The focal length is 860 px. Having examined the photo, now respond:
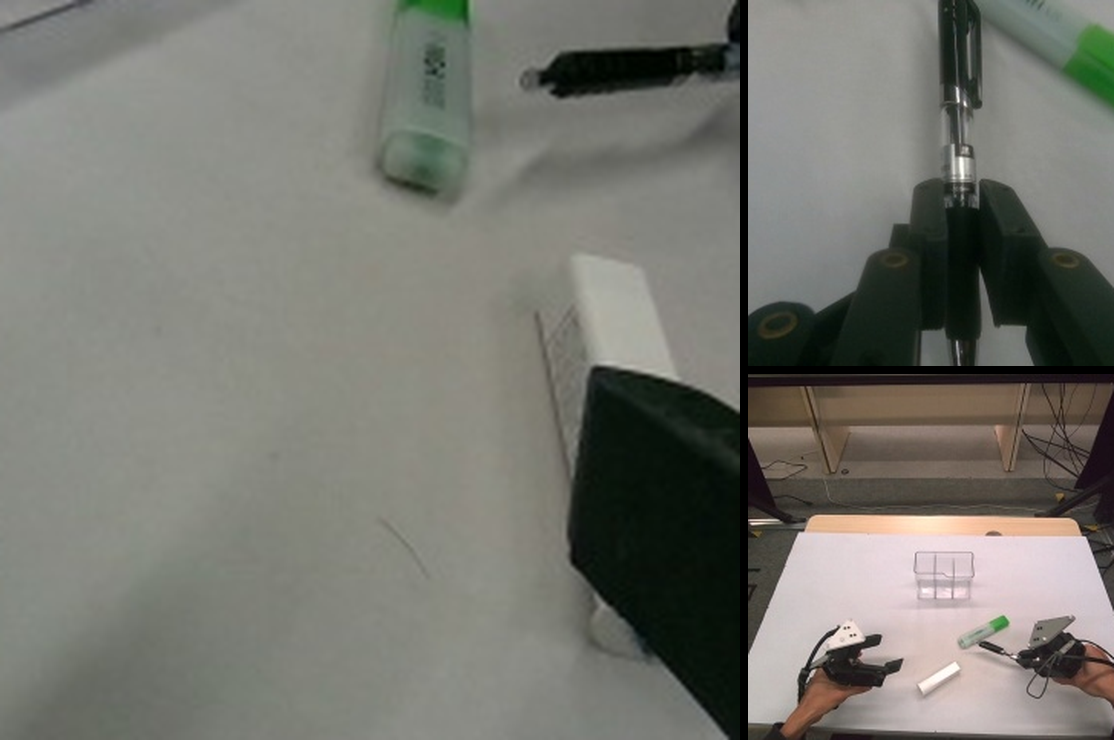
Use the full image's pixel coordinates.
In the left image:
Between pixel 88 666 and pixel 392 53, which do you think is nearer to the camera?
pixel 88 666

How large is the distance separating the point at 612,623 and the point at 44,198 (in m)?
0.15

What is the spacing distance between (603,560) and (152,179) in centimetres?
15.4

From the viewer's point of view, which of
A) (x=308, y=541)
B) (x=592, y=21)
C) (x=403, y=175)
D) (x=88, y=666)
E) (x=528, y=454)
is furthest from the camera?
(x=592, y=21)

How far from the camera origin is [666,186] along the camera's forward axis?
283 mm

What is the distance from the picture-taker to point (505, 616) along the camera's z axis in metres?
0.17

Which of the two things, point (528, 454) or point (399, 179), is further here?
point (399, 179)

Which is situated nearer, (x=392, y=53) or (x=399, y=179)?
(x=399, y=179)

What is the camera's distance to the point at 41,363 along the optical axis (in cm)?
16.4

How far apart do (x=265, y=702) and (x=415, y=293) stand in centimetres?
10.9

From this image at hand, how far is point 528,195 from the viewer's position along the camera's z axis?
258 mm

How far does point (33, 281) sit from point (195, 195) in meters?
0.05

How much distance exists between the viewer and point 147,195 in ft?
0.68

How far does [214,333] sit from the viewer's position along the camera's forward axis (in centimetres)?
18.5

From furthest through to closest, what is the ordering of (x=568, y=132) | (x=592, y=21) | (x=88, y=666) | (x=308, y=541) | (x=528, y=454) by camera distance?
1. (x=592, y=21)
2. (x=568, y=132)
3. (x=528, y=454)
4. (x=308, y=541)
5. (x=88, y=666)

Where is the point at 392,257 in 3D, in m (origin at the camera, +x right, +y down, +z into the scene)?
(0.005, -0.028, 0.220)

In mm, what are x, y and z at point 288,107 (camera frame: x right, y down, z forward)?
(-24, -77, 249)

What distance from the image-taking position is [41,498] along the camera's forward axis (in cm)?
14.6

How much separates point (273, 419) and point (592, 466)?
87 mm

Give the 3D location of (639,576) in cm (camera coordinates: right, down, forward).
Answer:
(2.7, 2.1, 9.5)

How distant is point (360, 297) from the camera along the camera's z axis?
207 mm

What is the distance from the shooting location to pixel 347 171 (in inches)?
9.38

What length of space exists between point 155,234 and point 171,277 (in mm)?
14
